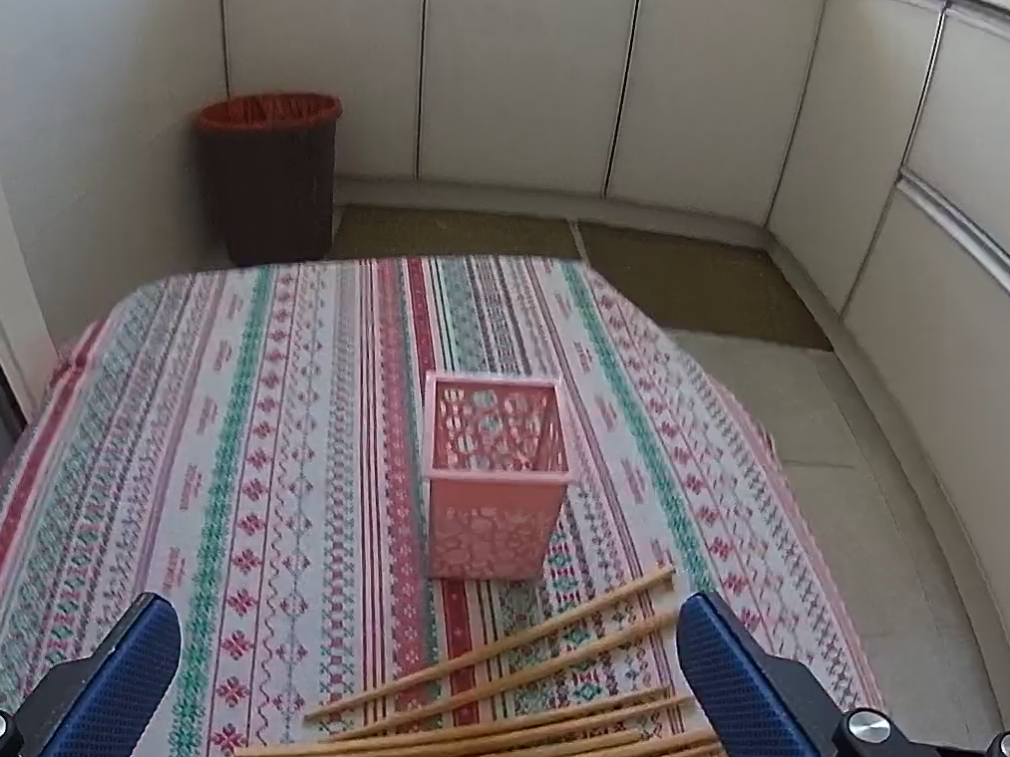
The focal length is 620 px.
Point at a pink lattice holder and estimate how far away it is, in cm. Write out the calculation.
Pixel: (495, 455)
Edge pixels: (495, 577), (499, 375)
Apparent span = √((499 - 495)² + (577 - 375)²) = 202 px
True span ≈ 11.7 cm
Distance from the camera = focal length · true span / apparent span = 620 · 11.7 / 202 = 35.9 cm
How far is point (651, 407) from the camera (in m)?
0.482
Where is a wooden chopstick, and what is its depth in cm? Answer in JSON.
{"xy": [528, 634], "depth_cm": 33.4}
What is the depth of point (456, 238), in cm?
120.5
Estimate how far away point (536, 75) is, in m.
1.042
